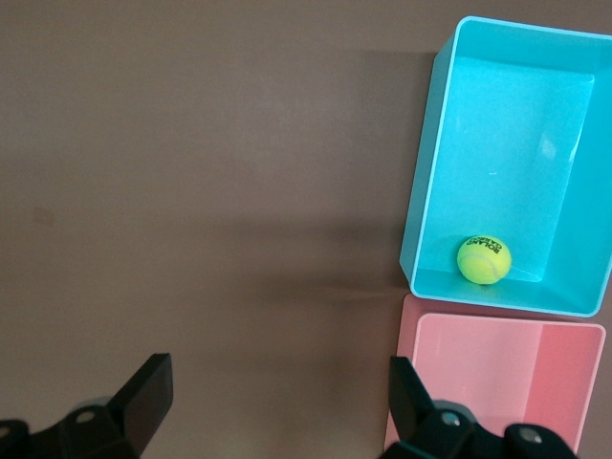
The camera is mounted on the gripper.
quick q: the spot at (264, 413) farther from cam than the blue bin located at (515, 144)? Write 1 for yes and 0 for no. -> 1
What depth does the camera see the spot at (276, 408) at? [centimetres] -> 59.2
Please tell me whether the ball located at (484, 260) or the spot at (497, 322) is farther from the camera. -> spot at (497, 322)
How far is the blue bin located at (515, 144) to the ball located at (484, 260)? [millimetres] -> 171
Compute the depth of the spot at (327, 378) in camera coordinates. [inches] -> 22.9
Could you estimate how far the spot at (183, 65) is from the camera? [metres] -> 0.494
